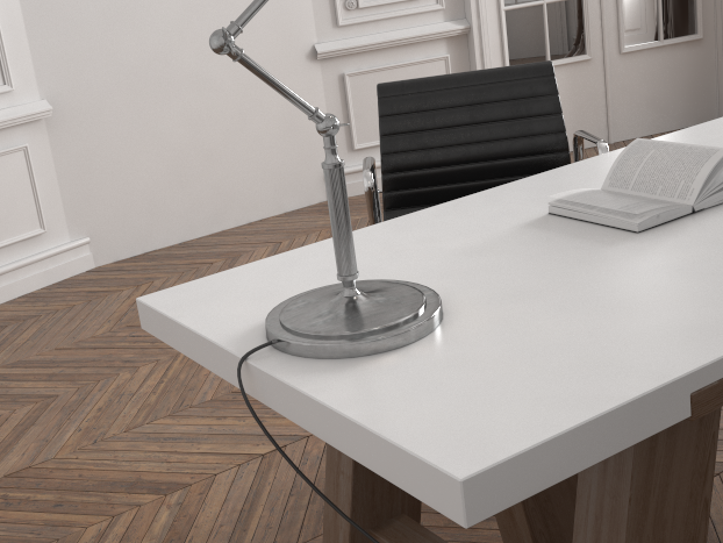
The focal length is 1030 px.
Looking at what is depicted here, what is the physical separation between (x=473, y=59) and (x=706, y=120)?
1513mm

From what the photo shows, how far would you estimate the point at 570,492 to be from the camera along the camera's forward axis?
1.82m

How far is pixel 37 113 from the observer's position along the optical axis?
4413 millimetres

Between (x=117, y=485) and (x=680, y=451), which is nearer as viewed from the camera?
(x=680, y=451)

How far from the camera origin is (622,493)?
1.40 m

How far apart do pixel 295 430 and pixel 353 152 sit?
2747 mm

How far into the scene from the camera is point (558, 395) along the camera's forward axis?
126 cm

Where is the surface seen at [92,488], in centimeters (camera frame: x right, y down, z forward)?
(-72, 58, 273)

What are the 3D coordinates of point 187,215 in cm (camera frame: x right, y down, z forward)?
(-85, -27, 499)

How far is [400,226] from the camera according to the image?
6.72 feet

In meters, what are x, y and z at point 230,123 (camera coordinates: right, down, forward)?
(-0.65, -0.73, 5.03)

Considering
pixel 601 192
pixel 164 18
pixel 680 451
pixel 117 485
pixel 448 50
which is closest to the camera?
pixel 680 451

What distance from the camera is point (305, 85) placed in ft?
17.2

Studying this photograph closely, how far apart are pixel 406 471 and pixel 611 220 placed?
33.3 inches

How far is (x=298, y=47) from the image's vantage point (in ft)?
16.9

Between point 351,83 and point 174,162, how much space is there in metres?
1.05

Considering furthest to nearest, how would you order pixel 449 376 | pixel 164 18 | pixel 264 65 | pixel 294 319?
pixel 264 65
pixel 164 18
pixel 294 319
pixel 449 376

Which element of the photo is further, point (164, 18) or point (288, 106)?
point (288, 106)

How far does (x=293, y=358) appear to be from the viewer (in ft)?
4.80

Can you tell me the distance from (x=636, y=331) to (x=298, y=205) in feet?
13.2

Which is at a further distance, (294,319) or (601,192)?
(601,192)

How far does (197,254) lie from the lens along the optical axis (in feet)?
15.7

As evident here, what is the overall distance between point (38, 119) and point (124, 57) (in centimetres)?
50
